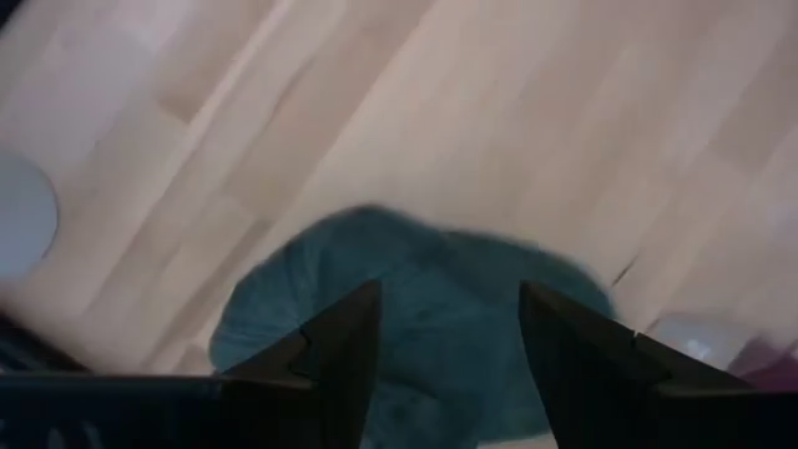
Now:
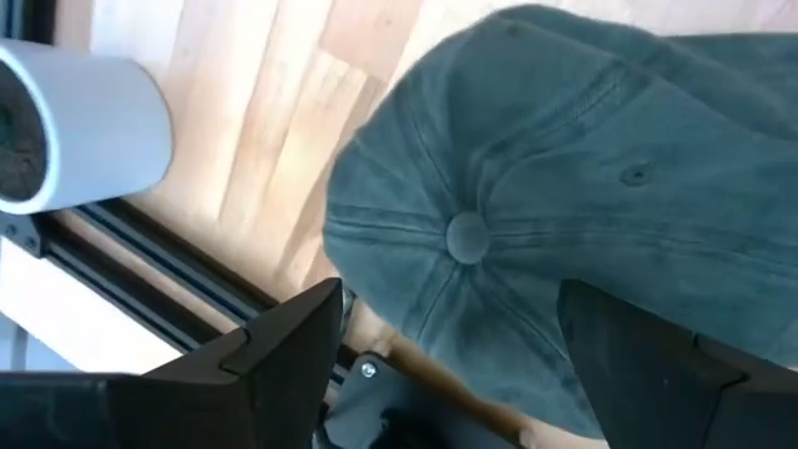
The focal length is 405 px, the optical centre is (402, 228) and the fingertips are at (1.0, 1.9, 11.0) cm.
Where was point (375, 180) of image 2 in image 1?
[265, 306]
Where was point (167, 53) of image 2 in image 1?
[74, 171]
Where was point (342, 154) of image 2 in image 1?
[241, 282]
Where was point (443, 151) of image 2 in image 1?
[313, 295]
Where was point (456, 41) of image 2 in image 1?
[328, 227]
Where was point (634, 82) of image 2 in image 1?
[421, 266]
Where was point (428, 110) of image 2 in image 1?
[306, 268]
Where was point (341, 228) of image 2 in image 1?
[232, 336]
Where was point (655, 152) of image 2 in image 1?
[431, 308]
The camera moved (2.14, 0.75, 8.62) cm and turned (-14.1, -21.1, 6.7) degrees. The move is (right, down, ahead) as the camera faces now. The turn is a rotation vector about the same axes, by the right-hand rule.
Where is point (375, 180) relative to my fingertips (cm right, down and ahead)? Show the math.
Match in image 1: (265, 306)
Lens distortion: small
Without the rotation = (265, 306) rotated by (14.1, 21.1, -6.7) degrees = (424, 209)
Disparity in x = 424 − 375 = 49 px
Pixels from centre = 424 − 402 = 22 px
Depth = (focal length × move right − pixels from centre × move ahead) / disparity = (405 × 2.14 − 22 × 8.62) / 49 = (866.7 − 189.64) / 49 = 677.06 / 49 = 13.8 cm
Right of the camera = (x − centre x) × depth / focal length = (375 − 402) × 13.8 / 405 = -0.9 cm
Down from the camera = (y − centre y) × depth / focal length = (180 − 228) × 13.8 / 405 = -1.6 cm
From the fingertips = (right, down, depth) − fingertips = (-0.9, -1.6, 13.8) − (1.0, 1.9, 11.0) = (-1.9, -3.5, 2.8) cm
Would closing now pinch that exact spot? no
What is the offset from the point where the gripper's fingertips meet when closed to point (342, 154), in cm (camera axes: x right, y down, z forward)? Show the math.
Match in image 1: (241, 282)
Lens distortion: small
Without the rotation = (241, 282) rotated by (14.1, 21.1, -6.7) degrees = (400, 189)
Disparity in x = 400 − 342 = 58 px
Pixels from centre = 400 − 402 = -2 px
Depth = (focal length × move right − pixels from centre × move ahead) / disparity = (405 × 2.14 − (-2) × 8.62) / 58 = (866.7 − (-17.24)) / 58 = 883.94 / 58 = 15.2 cm
Right of the camera = (x − centre x) × depth / focal length = (342 − 402) × 15.2 / 405 = -2.3 cm
Down from the camera = (y − centre y) × depth / focal length = (154 − 228) × 15.2 / 405 = -2.8 cm
From the fingertips = (right, down, depth) − fingertips = (-2.3, -2.8, 15.2) − (1.0, 1.9, 11.0) = (-3.3, -4.7, 4.2) cm
Would closing now pinch that exact spot? no
